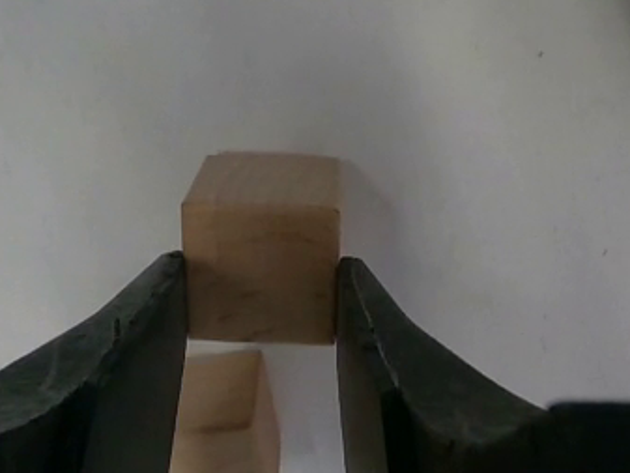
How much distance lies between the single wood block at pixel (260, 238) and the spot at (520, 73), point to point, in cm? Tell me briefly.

6.8cm

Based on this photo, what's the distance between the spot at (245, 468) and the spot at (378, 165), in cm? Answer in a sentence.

I'd say 7.4cm.

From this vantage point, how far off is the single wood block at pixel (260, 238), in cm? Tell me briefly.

Close to 14.1cm.

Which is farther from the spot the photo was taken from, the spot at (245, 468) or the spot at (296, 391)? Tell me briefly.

the spot at (296, 391)

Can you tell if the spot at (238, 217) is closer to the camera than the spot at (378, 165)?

yes

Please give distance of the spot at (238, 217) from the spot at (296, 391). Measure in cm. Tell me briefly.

Around 7.0cm.

